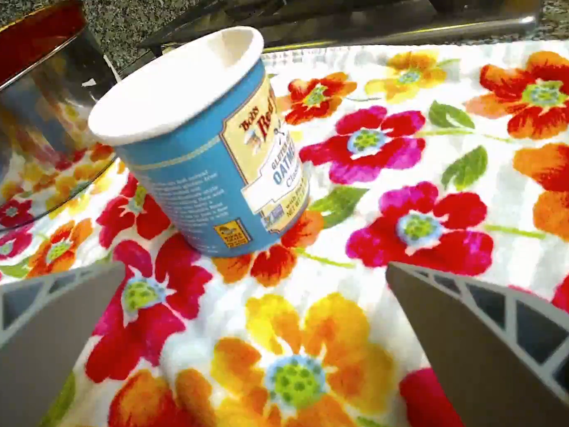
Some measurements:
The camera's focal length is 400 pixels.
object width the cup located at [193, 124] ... 2.7 in
